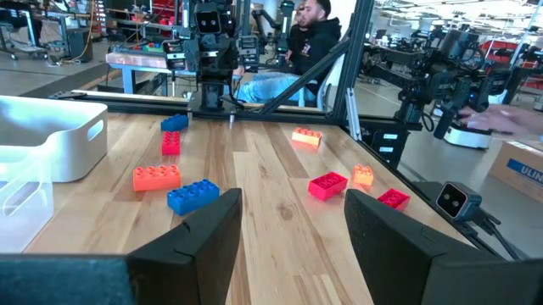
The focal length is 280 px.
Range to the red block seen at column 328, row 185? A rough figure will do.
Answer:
44 centimeters
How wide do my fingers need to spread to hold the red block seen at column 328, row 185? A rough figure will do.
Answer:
3 centimeters
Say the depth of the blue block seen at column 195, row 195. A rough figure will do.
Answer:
37 centimeters
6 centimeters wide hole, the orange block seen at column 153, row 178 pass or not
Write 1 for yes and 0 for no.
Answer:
1
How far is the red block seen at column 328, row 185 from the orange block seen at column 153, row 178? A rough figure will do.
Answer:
26 centimeters
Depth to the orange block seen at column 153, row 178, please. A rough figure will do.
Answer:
40 centimeters
